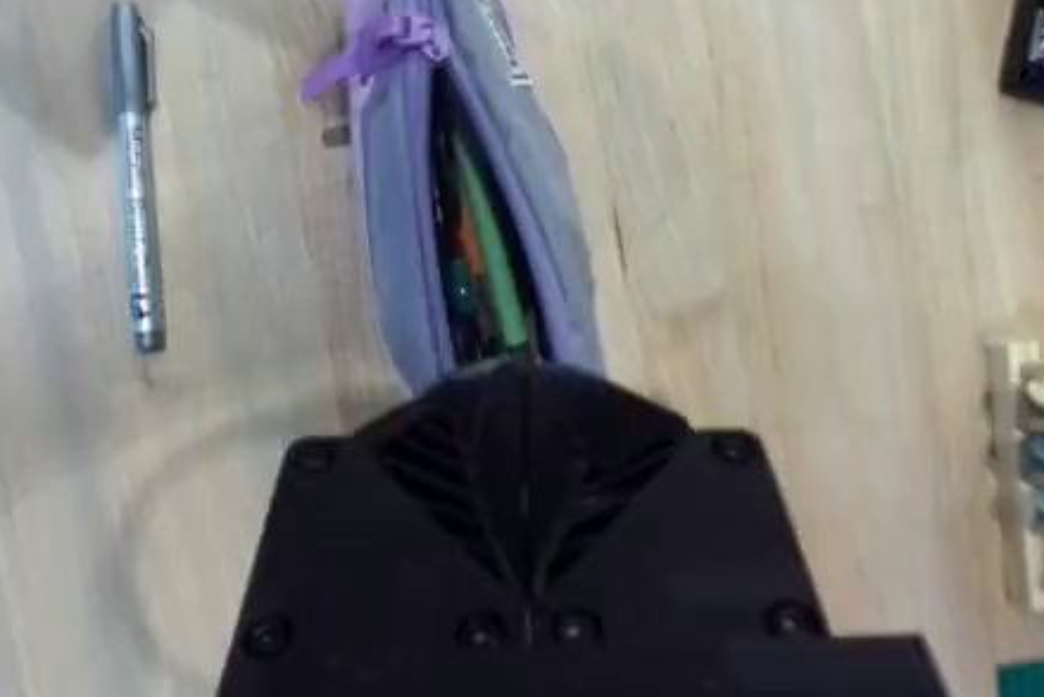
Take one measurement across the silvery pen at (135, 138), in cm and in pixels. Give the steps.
Real size ~ 14.3 cm
Edge pixels: (127, 2), (149, 354)
Size in the image = sqrt((149 - 127)**2 + (354 - 2)**2) = 353 px
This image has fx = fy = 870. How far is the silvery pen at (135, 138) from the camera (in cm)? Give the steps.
Depth = focal length * real size / size in the image = 870 * 14.3 / 353 = 35.2 cm
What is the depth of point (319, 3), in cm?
37.4
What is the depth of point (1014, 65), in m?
0.41
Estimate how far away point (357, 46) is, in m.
0.29
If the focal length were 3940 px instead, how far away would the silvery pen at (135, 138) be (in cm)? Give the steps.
Depth = focal length * real size / size in the image = 3940 * 14.3 / 353 = 159.6 cm
